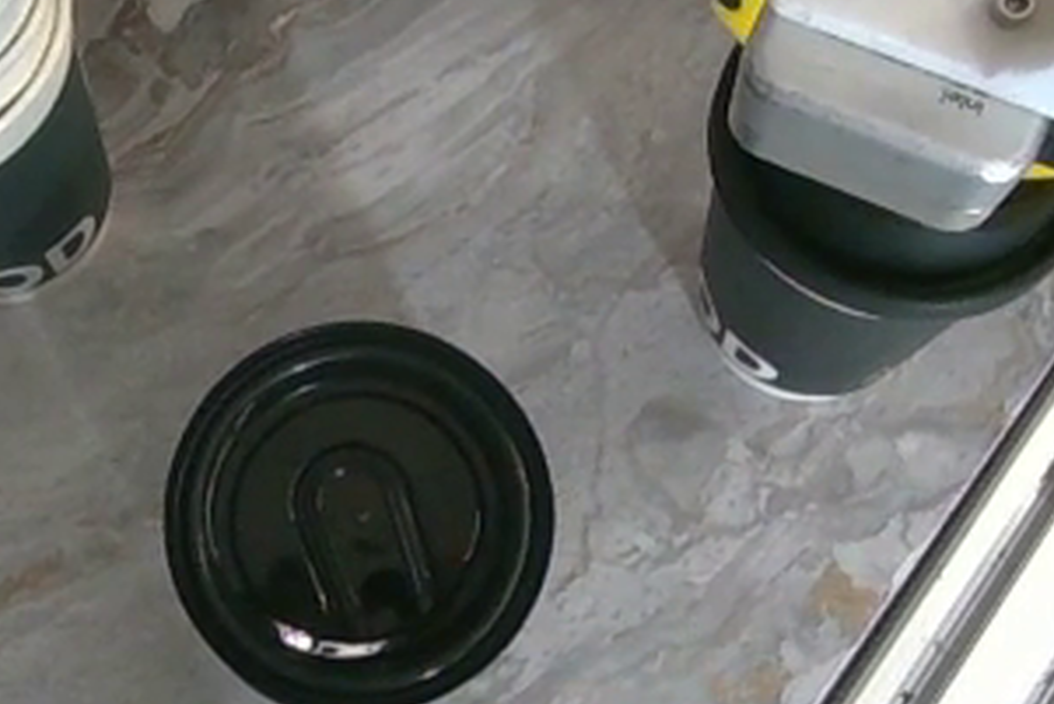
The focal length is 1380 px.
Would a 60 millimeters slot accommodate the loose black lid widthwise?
no
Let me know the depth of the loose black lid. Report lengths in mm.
around 331 millimeters
